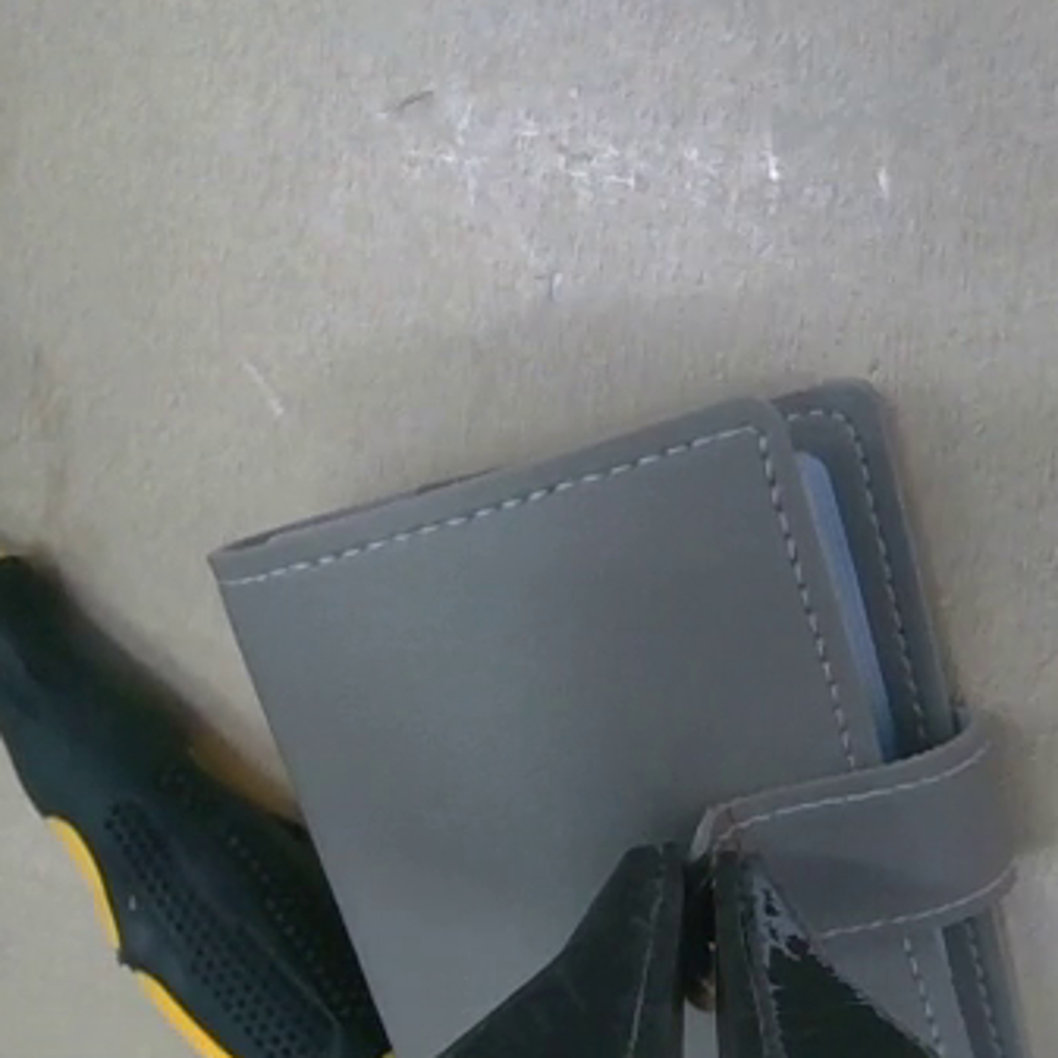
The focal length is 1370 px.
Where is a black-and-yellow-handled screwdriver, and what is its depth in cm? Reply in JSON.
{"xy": [202, 868], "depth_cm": 19.1}
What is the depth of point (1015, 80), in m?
0.145
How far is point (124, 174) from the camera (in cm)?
18.7
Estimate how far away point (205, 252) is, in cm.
18.7
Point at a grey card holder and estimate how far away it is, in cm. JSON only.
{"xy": [591, 651], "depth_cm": 15.6}
